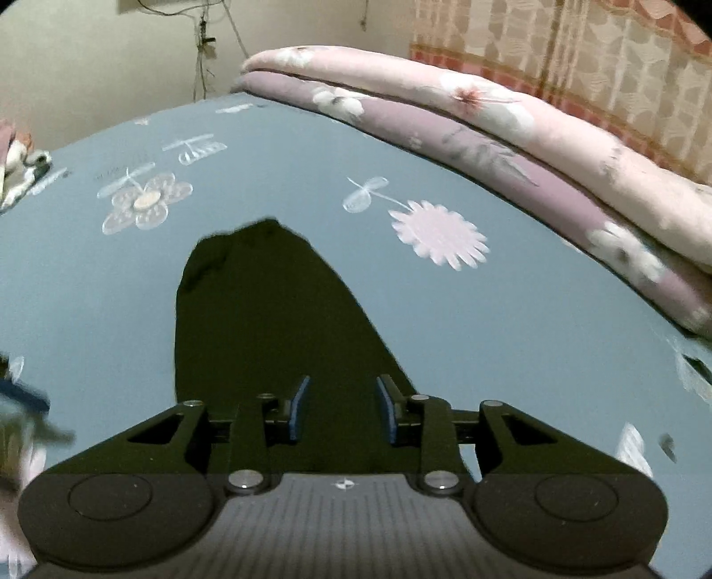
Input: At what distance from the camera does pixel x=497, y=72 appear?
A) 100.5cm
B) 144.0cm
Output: B
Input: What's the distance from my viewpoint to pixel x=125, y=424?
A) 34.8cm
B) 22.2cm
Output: B
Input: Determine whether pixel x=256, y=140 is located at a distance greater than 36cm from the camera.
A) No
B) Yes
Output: B
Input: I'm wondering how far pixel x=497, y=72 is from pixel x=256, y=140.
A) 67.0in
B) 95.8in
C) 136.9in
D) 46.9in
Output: A
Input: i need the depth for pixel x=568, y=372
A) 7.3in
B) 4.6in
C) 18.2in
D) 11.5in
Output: D
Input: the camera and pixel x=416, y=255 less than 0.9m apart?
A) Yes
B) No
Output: A
